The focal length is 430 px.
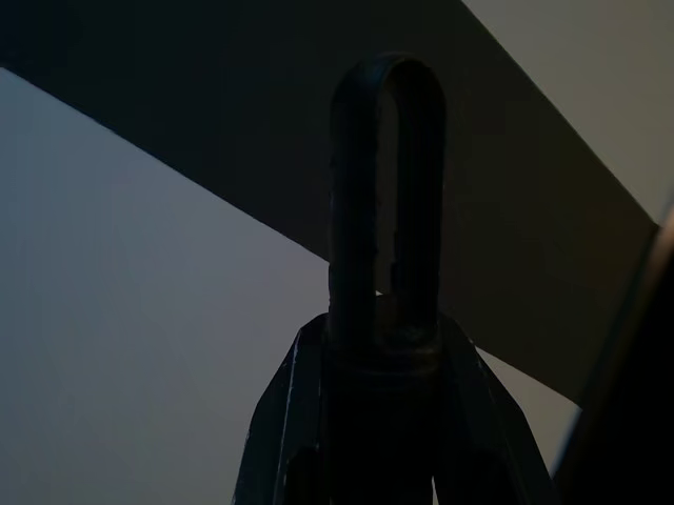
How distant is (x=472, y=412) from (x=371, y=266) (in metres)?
0.028

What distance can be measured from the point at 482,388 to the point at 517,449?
0.034 ft

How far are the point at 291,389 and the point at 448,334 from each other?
0.106 feet

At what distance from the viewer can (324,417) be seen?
7.1 centimetres

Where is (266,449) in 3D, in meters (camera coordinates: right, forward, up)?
(-0.010, 0.064, -0.030)

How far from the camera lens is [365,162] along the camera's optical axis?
6.6 centimetres

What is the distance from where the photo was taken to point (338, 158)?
0.067 meters

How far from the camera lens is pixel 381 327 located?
7.6cm

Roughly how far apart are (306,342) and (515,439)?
0.126 feet

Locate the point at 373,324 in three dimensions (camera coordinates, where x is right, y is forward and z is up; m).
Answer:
(0.006, 0.073, -0.013)

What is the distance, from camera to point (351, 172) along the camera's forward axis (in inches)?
2.60

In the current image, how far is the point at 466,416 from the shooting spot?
0.221 ft

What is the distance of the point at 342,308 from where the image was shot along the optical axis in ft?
0.232

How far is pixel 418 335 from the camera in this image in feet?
0.249

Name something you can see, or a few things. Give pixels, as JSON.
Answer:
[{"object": "dustpan handle", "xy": [387, 189]}]
